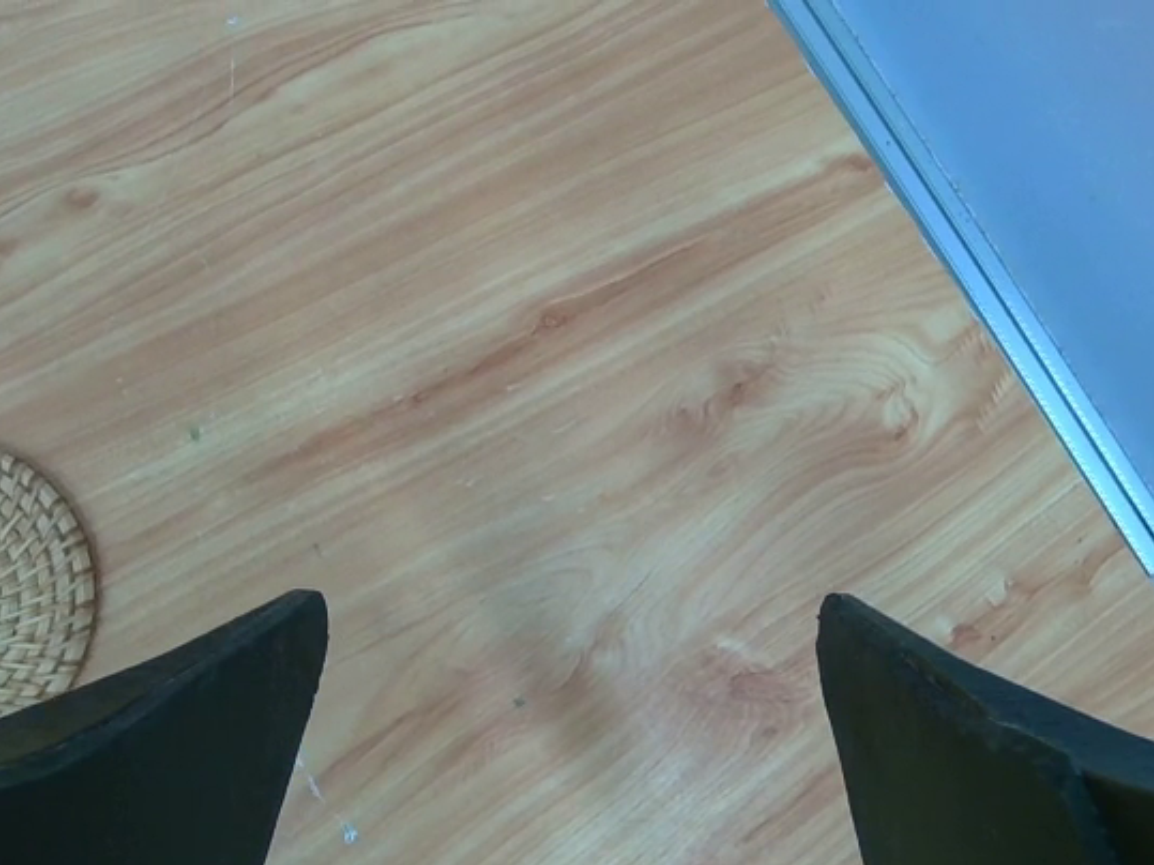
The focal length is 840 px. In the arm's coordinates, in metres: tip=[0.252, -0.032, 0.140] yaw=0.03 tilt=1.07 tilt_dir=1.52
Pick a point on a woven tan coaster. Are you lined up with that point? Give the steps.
Woven tan coaster: pixel (7, 555)
Spot straight below the gripper: (523, 644)
Offset right in the picture ≈ -0.157 m
Offset up in the picture ≈ 0.025 m
Picture right, in the arm's axes = (cos(yaw), sin(yaw)) = (cos(0.03), sin(0.03)) = (1.000, 0.030)
Picture up, in the arm's axes = (-sin(yaw), cos(yaw)) = (-0.030, 1.000)
Move = offset right × picture right + offset up × picture up = -0.157 × (1.000, 0.030) + 0.025 × (-0.030, 1.000) = (-0.158, 0.020) m
Target = tip + move = (0.252, -0.032) + (-0.158, 0.020) = (0.094, -0.012) m
Distance to move = √((-0.158)² + 0.020²) = 0.159 m
Lined up (within 0.02 m)? 0.159 ≥ 0.02, so no
